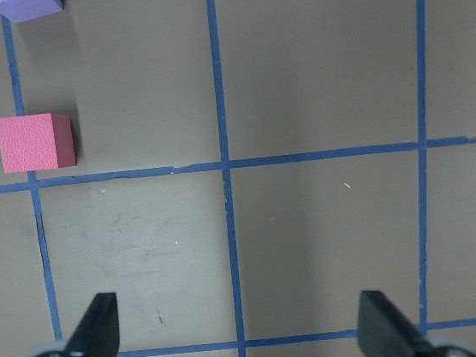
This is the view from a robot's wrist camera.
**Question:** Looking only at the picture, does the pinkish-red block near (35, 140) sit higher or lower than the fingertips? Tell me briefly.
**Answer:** In the picture, the pinkish-red block near (35, 140) appears higher than the fingertips.

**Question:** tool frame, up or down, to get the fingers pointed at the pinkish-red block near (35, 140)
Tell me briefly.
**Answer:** Move up.

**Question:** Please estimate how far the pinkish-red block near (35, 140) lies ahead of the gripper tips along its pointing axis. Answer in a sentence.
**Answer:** In the pointing direction, the distance still to close between the jaws and the pinkish-red block near (35, 140) is 281 mm.

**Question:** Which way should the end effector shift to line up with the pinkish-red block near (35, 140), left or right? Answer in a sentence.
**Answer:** Horizontally, the pinkish-red block near (35, 140) is offset from the gripper to the left.

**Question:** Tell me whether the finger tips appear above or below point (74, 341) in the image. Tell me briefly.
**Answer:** The finger tips appear above point (74, 341) in the image.

